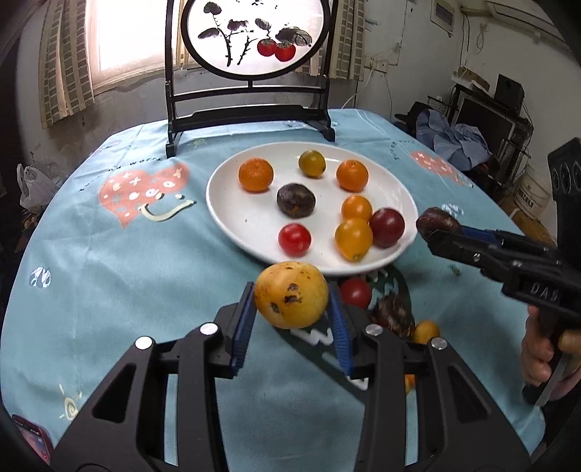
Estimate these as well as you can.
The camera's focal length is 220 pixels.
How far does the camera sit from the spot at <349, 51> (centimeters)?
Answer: Roughly 76.0 centimeters
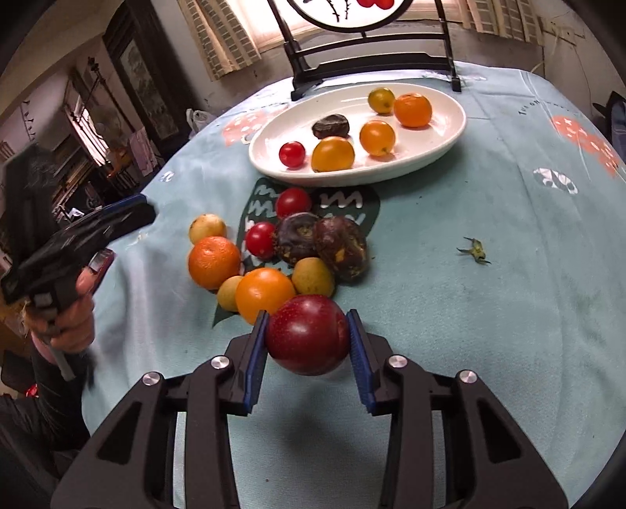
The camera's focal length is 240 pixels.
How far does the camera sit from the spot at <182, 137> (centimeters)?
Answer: Roughly 138.8 centimeters
